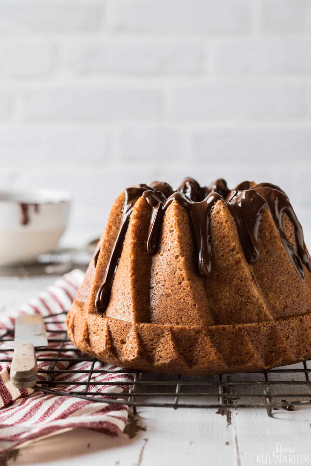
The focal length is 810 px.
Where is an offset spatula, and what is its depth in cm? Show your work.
Position in the image: (26, 349)
Opposite edges: (21, 387), (34, 314)
Apparent size = √((34 - 21)² + (387 - 314)²) = 74 px
Actual size ≈ 5.7 cm
Depth = focal length · actual size / apparent size = 810 · 5.7 / 74 = 62.4 cm
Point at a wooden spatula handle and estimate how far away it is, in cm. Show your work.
Position in the image: (23, 366)
Opposite edges: (23, 387), (24, 343)
Apparent size = √((24 - 23)² + (387 - 343)²) = 44 px
Actual size ≈ 3.2 cm
Depth = focal length · actual size / apparent size = 810 · 3.2 / 44 = 58.9 cm
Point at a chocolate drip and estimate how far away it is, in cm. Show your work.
Position in the image: (118, 247)
Opposite edges: (98, 311), (137, 184)
Apparent size = √((137 - 98)² + (311 - 184)²) = 133 px
Actual size ≈ 10.6 cm
Depth = focal length · actual size / apparent size = 810 · 10.6 / 133 = 64.6 cm
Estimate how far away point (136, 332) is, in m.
0.611
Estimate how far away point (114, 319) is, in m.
0.631
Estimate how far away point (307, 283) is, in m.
0.661
